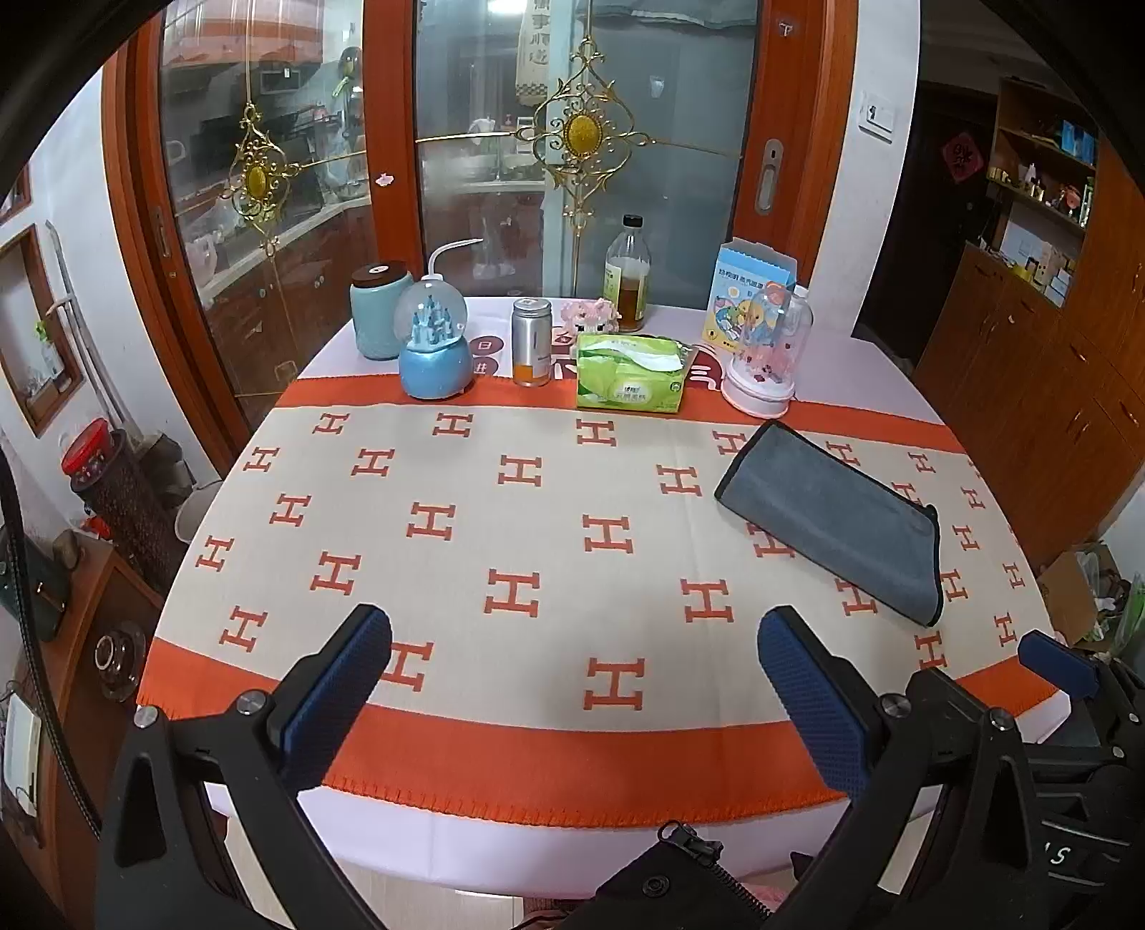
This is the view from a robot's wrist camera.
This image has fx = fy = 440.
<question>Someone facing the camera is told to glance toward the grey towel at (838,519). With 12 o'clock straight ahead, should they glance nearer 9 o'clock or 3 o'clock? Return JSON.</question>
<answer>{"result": "9 o'clock"}</answer>
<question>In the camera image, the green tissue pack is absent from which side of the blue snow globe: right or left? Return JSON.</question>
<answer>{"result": "left"}</answer>
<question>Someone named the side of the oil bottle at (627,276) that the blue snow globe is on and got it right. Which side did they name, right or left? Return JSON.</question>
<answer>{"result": "left"}</answer>
